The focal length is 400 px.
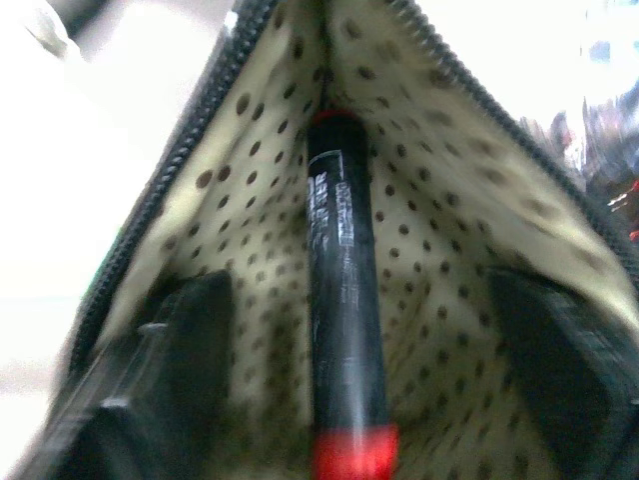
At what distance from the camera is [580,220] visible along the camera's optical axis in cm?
6.5

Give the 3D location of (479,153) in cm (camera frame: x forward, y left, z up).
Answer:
(7.0, -2.9, 1.5)

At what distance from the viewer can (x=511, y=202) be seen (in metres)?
0.074

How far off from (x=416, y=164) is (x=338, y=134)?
22 millimetres

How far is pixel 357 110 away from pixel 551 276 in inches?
2.34

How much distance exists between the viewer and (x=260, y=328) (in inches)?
4.81

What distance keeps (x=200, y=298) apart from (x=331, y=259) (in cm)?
3.6

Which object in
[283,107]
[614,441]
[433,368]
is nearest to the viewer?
[614,441]

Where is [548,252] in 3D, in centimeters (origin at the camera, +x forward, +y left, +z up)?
(7.4, -4.4, -0.2)

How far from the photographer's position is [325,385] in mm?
92

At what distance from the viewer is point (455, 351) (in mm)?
113

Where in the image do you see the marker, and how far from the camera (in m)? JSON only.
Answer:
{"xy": [344, 300], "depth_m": 0.098}

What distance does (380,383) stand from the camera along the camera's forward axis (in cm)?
9.3

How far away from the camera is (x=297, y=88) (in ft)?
0.300

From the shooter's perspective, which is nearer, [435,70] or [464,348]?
[435,70]

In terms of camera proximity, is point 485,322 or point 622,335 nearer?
point 622,335

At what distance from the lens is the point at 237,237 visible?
0.109 meters

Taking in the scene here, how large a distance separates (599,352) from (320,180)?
70 mm
